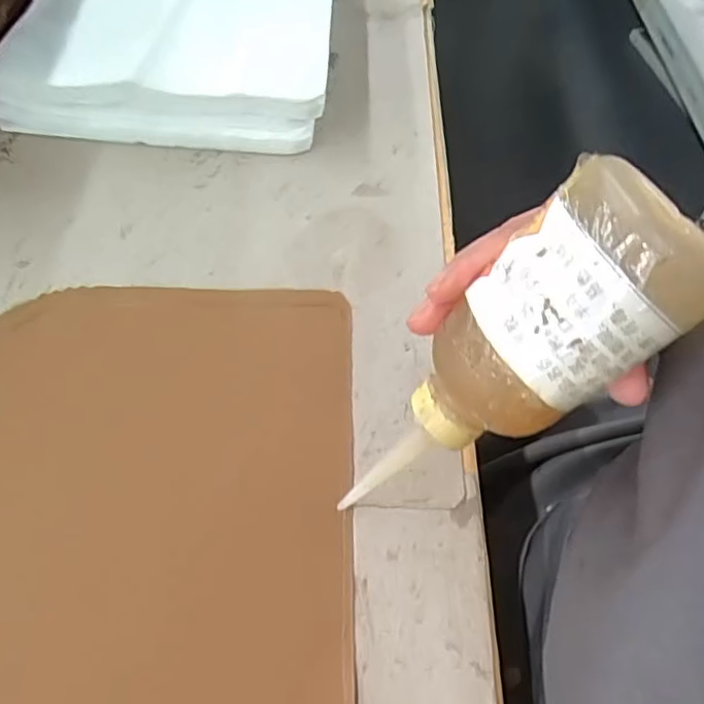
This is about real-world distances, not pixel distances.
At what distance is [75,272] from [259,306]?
10.7 cm

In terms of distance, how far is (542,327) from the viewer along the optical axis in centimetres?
21.0

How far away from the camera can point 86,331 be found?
33.3 cm

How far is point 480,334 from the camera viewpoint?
0.22 metres

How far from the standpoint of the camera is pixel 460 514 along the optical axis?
0.29 meters

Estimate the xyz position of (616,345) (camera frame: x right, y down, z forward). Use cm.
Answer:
(8.6, -0.2, 20.6)

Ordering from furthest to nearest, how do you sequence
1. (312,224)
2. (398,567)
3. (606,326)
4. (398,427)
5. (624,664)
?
1. (312,224)
2. (398,427)
3. (398,567)
4. (606,326)
5. (624,664)

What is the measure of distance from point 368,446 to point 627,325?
14.3 cm

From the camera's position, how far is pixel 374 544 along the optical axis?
280 millimetres

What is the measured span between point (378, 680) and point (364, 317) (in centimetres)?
17.9

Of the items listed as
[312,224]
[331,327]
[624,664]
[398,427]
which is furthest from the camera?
[312,224]

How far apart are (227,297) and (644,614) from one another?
0.832 ft

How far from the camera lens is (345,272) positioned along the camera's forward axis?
36.6 cm

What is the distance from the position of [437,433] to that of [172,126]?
0.28m

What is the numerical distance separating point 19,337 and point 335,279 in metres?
0.17

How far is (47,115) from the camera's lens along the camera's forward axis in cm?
40.8

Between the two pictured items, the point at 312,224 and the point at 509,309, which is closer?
the point at 509,309

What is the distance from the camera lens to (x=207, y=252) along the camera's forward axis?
367 mm

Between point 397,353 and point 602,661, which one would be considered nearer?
point 602,661

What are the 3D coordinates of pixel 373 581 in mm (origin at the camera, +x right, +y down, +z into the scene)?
(9, 98, 272)

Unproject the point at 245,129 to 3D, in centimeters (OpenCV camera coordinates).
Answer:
(-6.9, -14.5, 41.0)

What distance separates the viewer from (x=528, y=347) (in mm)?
213

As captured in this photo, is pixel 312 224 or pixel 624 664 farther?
pixel 312 224
